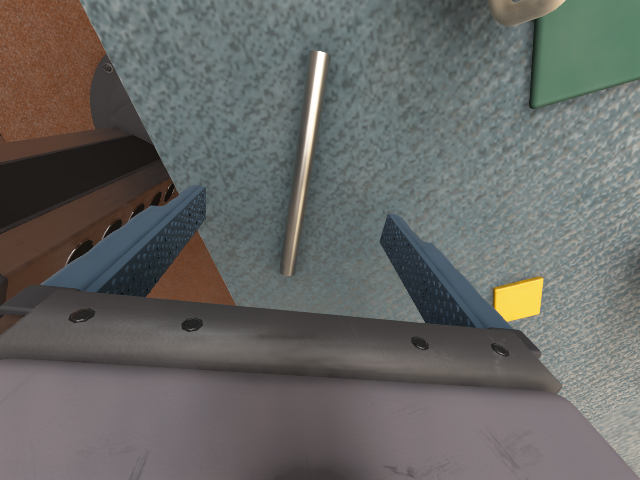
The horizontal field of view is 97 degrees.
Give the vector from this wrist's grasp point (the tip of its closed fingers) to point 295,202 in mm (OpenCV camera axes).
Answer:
(-5, -14, 29)

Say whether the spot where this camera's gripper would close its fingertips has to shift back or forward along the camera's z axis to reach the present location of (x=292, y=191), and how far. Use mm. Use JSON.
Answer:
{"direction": "forward", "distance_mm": 27}

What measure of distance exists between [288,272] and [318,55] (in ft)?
0.569

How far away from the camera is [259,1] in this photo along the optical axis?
18.9 centimetres

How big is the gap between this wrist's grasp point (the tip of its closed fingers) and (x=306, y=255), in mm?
77

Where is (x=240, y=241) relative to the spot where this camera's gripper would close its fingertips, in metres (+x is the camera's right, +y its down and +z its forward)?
(-0.059, 0.019, 0.059)

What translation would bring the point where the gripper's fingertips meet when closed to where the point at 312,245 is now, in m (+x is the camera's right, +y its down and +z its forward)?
(0.008, 0.023, 0.066)

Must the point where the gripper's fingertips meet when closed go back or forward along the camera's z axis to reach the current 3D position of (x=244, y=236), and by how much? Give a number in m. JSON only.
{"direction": "forward", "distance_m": 0.057}

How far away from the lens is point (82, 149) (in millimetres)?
592

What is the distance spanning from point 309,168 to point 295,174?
0.012m

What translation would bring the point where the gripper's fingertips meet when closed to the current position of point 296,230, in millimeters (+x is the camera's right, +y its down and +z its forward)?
(-5, 9, 40)

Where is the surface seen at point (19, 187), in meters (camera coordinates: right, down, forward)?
(-0.441, -0.077, 0.418)

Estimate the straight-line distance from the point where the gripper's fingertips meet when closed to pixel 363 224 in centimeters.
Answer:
8.2

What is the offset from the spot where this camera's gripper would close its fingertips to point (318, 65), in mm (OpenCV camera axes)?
(15, -101, -13)

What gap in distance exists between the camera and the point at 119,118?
76.7 centimetres

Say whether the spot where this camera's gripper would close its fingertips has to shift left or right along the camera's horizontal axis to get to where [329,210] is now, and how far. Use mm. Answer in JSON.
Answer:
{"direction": "right", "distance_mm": 24}

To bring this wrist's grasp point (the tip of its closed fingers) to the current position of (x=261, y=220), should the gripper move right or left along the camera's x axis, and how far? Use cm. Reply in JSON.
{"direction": "left", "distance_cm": 3.7}

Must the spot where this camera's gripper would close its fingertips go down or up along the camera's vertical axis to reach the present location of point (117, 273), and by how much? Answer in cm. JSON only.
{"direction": "down", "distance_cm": 2.9}

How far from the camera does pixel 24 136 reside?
895mm
